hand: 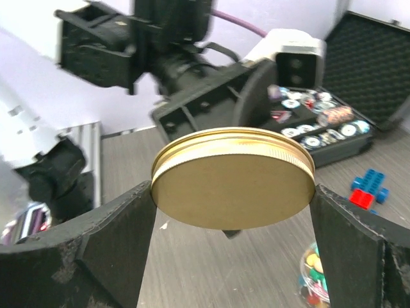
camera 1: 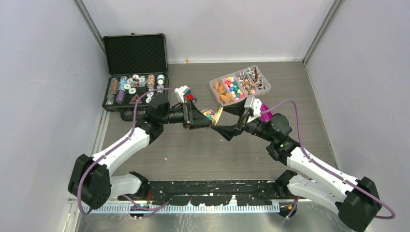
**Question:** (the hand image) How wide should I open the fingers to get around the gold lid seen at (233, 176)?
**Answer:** 7.3 centimeters

